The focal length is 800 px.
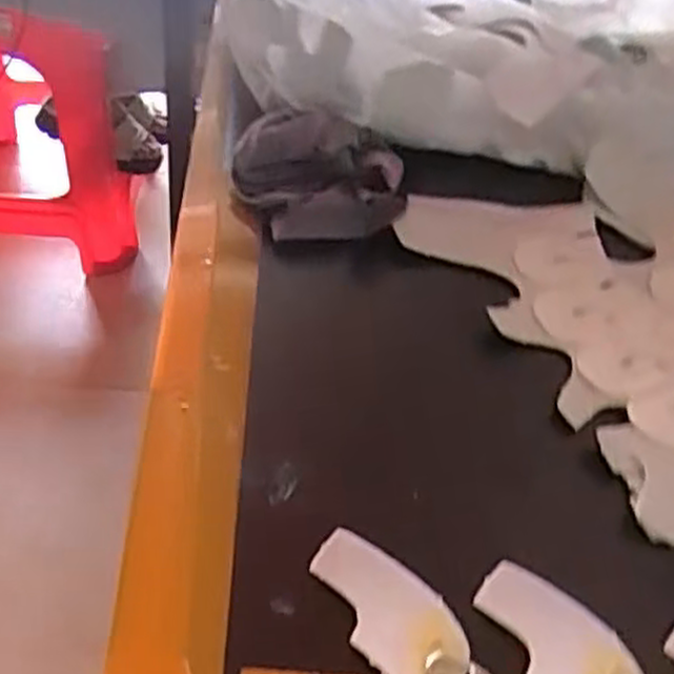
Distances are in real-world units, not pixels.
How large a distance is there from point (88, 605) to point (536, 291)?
937 mm

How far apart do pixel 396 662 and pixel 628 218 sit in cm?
30.2

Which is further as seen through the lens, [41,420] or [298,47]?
[41,420]

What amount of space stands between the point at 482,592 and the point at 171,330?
0.186 m

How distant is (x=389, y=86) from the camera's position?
493 mm

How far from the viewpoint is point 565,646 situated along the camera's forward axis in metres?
0.307

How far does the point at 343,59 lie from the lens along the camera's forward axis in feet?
1.597

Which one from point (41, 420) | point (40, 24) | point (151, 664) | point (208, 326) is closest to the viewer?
point (151, 664)

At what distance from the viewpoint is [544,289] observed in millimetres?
444

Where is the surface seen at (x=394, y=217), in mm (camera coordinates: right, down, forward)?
(27, -62, 454)

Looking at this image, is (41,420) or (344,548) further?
(41,420)

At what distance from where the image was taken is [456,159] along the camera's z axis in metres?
0.512

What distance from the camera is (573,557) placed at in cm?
37.1

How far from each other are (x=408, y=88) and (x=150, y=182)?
1.173m

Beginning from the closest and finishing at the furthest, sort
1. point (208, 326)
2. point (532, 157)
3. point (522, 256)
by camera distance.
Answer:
point (208, 326) < point (522, 256) < point (532, 157)

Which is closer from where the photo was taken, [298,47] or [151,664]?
[151,664]

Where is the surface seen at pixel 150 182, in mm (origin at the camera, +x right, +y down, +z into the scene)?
(-374, -302, 1586)

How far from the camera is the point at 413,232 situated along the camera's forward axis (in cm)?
45.3

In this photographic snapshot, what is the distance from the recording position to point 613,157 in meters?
0.499

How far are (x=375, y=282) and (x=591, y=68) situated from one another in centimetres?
18.1

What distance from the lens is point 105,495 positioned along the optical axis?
1.185 metres

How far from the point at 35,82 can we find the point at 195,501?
1460 millimetres

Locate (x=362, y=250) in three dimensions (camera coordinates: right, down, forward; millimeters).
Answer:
(10, -45, 457)
